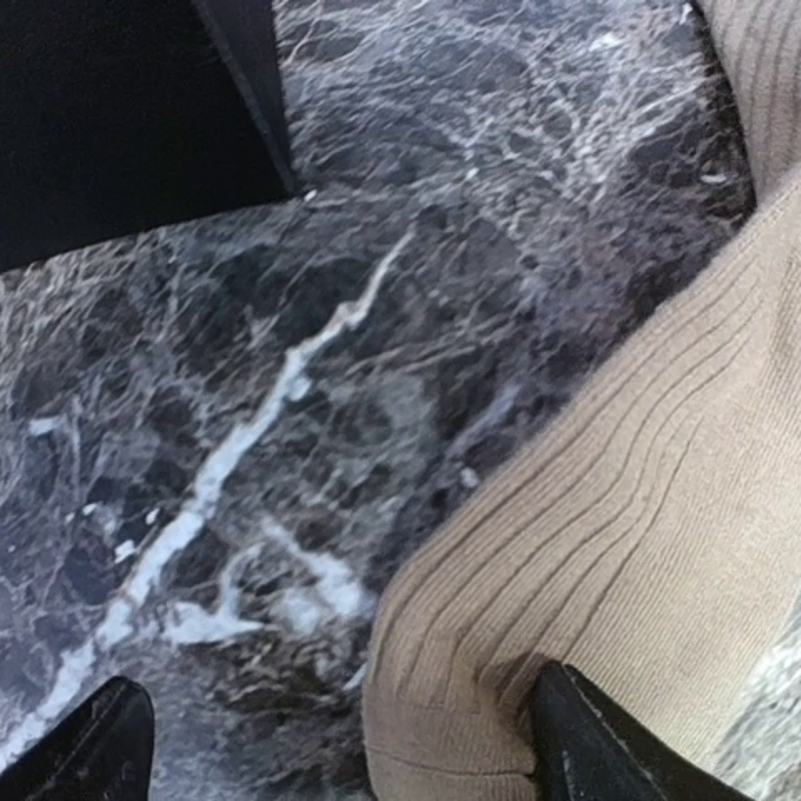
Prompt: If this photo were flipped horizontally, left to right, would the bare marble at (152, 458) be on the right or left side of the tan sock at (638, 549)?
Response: Right.

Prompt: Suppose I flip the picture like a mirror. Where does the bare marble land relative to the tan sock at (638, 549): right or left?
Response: Right.

